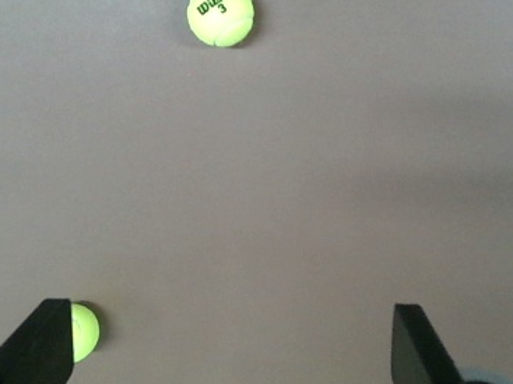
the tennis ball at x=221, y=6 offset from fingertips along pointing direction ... 39.2 cm
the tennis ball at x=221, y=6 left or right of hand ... left
